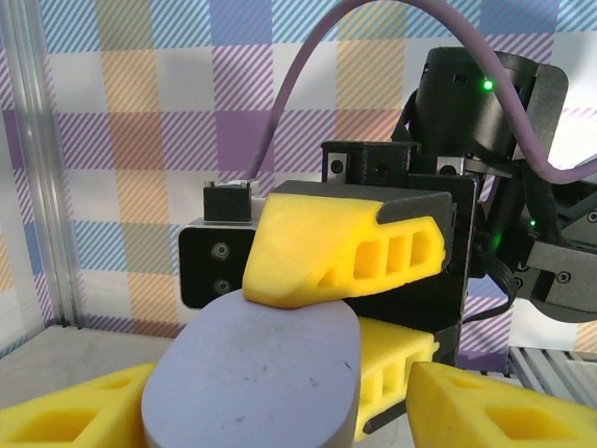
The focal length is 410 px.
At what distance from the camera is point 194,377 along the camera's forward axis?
7.2 cm

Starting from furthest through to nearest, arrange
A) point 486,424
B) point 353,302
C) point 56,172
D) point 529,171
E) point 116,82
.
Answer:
point 56,172 > point 116,82 > point 529,171 > point 353,302 > point 486,424

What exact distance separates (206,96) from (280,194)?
52.8 centimetres

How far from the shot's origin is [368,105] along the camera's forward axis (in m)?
0.563

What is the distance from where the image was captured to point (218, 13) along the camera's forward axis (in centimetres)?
56.4

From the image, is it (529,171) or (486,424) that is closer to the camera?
(486,424)

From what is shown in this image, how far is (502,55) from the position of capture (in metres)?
0.193

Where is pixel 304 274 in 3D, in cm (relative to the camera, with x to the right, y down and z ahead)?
(0.1, 1.2, 9.4)

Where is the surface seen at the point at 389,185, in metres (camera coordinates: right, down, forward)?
(0.034, -0.014, 0.155)

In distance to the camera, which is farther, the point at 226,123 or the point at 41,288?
the point at 41,288

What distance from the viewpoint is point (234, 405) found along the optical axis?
0.066 m

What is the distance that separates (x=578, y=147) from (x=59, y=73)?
29.37 inches

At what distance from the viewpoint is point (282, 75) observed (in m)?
0.571

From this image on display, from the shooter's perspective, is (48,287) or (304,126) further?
(48,287)

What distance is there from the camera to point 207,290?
7.47 inches

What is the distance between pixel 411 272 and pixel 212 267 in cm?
10.0

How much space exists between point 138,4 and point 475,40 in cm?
56.5

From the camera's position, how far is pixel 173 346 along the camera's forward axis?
81mm

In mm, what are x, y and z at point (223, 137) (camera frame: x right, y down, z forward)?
(-112, -129, 607)

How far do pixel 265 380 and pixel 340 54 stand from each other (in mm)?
548

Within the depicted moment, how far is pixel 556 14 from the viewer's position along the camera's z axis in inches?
19.65

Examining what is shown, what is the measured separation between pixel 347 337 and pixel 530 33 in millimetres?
567

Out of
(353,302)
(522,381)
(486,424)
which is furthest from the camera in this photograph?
(522,381)
